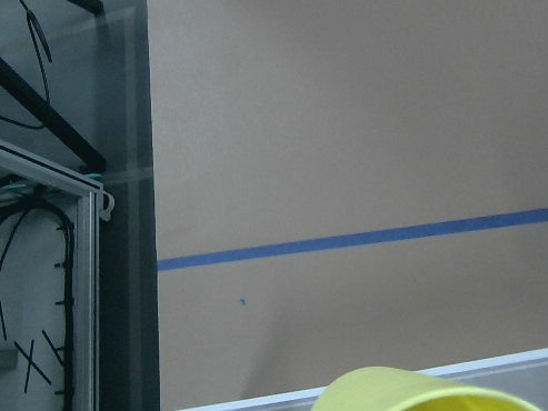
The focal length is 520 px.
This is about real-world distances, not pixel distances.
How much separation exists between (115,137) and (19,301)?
0.531 meters

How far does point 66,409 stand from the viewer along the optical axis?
1227 mm

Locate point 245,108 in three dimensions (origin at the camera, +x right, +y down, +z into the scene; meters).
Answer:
(-0.026, -0.087, 0.467)

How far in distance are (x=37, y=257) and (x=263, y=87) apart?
1124mm

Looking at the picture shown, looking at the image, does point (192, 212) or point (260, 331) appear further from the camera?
point (192, 212)

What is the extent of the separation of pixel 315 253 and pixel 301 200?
0.047 metres

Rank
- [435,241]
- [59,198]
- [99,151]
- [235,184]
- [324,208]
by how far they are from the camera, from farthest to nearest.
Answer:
[99,151], [59,198], [235,184], [324,208], [435,241]

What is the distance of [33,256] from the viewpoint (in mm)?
1376

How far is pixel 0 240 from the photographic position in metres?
1.421

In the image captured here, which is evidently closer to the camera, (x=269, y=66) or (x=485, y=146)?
(x=485, y=146)

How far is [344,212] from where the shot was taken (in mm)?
418

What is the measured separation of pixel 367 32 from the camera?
0.449 metres

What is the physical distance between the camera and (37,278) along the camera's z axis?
1.357 m

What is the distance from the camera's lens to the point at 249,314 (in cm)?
42.0

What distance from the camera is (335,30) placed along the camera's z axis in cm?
45.9

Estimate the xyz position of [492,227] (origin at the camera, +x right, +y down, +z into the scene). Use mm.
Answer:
(162, 16, 382)

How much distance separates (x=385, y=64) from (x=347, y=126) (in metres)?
0.061

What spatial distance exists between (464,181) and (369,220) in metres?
0.077

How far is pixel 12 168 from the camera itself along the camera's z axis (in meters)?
1.140

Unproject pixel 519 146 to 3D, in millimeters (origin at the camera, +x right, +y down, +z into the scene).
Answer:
(185, -45, 390)

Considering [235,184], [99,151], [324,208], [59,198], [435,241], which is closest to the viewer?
[435,241]

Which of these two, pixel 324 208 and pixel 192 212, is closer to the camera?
pixel 324 208

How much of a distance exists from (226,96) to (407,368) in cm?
27.9
